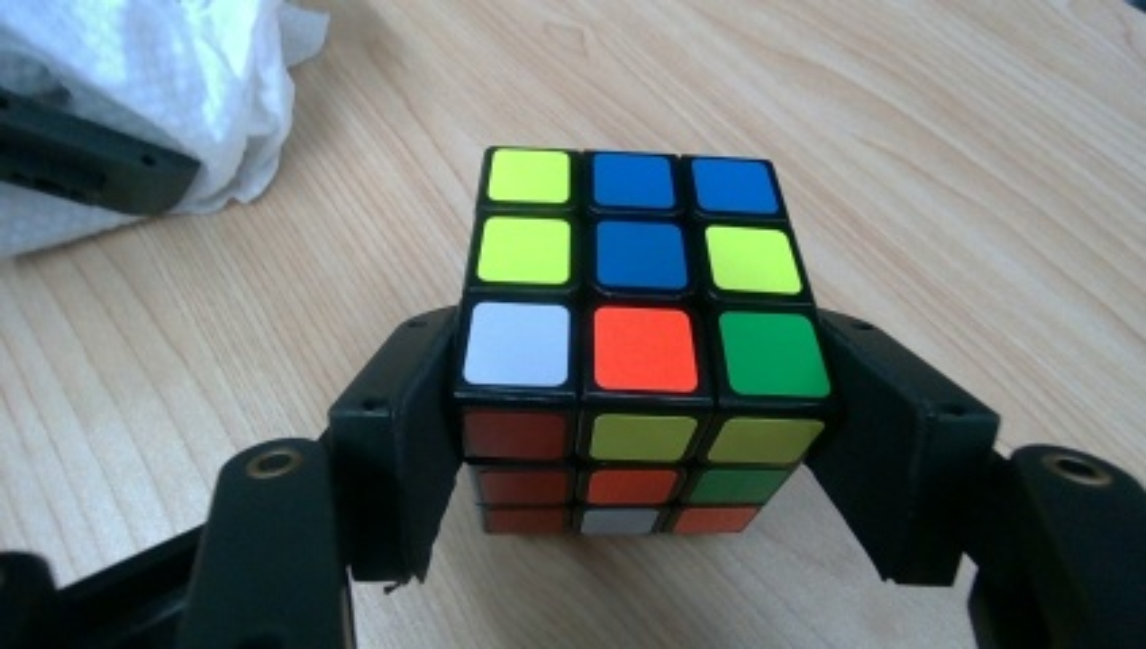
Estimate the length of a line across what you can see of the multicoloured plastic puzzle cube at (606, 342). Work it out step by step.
Physical size ≈ 5.0 cm
Edge pixels: (458, 342), (820, 342)
Size in the image = 820 - 458 = 362 px
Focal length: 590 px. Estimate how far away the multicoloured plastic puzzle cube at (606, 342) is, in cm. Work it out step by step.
Distance from the camera = focal length · physical size / size in the image = 590 · 5.0 / 362 = 8.1 cm
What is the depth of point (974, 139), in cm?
19.5
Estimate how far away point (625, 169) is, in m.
0.097
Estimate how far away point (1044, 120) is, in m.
0.200
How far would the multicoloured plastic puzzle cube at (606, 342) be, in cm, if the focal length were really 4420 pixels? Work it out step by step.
Distance from the camera = focal length · physical size / size in the image = 4420 · 5.0 / 362 = 61.0 cm
